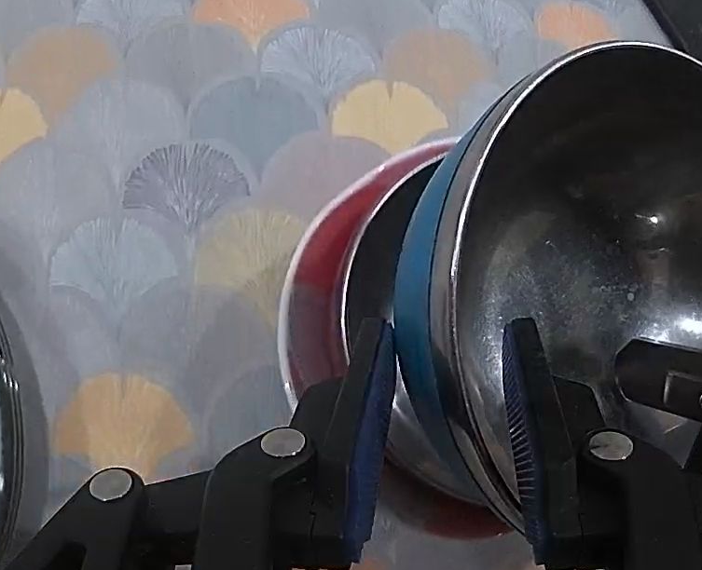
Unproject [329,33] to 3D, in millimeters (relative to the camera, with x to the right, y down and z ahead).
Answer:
(-13, -124, 266)

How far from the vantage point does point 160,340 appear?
0.218 metres

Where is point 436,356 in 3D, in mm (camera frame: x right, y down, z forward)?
(15, 13, 102)

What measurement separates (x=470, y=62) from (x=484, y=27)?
2.9cm

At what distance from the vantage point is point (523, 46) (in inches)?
11.31

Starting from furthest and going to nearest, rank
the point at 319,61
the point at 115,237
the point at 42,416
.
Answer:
the point at 319,61 → the point at 115,237 → the point at 42,416

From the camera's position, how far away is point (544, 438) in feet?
0.273

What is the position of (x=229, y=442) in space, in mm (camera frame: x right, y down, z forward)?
(-48, 62, 213)

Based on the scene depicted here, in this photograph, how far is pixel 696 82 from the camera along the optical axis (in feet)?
0.418

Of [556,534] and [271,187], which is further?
[271,187]

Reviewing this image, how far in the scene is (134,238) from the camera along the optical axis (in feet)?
0.740

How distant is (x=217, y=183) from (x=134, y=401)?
0.097 meters

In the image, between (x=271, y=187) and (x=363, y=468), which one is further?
(x=271, y=187)

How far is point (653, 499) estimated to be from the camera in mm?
65

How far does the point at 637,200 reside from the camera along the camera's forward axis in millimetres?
160

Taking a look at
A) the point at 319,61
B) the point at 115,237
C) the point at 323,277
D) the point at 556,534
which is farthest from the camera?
the point at 319,61

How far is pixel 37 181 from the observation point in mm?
222

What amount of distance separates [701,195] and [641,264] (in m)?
0.031

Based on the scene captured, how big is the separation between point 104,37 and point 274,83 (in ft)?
0.297

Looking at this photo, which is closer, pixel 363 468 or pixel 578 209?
pixel 363 468

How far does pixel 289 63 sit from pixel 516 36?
0.427ft

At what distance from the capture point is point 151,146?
0.235 metres

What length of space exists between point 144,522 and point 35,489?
0.526 ft
